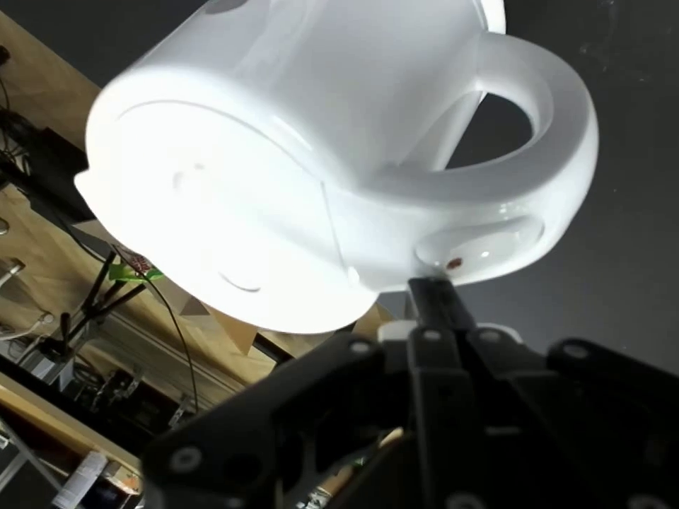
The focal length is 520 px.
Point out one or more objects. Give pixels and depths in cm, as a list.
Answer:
- thumb switch [486,247]: 15.8 cm
- kettle [337,107]: 16.2 cm

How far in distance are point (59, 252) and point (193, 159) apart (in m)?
2.64

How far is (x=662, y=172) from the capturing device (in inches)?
11.57

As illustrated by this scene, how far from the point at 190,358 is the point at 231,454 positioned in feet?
9.02

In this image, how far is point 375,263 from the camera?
0.550ft

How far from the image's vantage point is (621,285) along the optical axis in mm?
362

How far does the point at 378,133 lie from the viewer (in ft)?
0.56

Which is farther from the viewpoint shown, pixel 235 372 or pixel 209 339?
pixel 235 372

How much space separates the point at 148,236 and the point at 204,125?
0.242 feet

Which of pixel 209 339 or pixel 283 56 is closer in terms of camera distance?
pixel 283 56

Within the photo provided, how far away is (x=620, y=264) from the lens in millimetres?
350

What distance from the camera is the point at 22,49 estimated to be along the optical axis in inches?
62.36

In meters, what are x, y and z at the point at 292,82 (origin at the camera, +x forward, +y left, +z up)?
(0.156, 0.014, 0.052)

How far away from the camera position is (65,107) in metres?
1.70

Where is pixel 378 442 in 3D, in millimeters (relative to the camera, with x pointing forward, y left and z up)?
(124, -9, -45)

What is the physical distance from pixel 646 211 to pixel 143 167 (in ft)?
0.94

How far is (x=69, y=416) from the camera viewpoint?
127.3 centimetres
